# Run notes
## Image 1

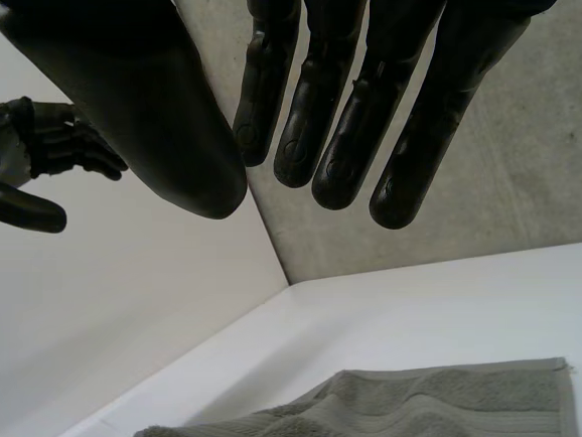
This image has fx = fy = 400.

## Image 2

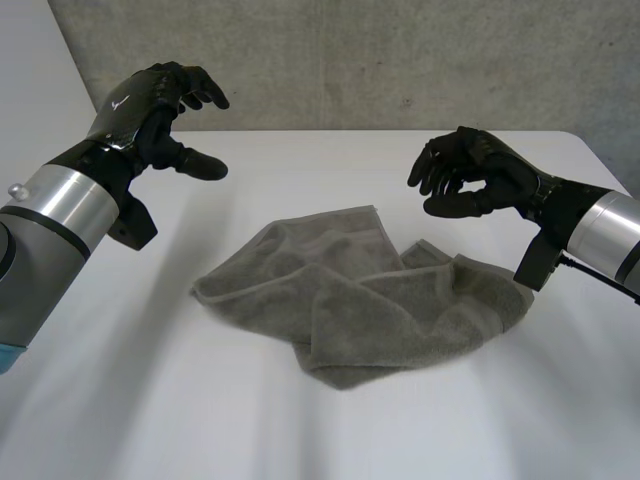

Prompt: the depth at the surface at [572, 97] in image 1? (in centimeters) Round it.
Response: 54 cm

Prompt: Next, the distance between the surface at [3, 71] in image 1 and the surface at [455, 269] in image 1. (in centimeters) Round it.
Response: 84 cm

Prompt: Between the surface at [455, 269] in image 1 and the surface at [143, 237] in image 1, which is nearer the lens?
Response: the surface at [455, 269] in image 1

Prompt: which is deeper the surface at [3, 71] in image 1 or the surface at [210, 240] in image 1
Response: the surface at [210, 240] in image 1

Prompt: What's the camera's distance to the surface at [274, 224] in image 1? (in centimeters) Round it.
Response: 102 cm

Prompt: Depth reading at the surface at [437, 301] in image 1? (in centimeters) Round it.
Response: 58 cm

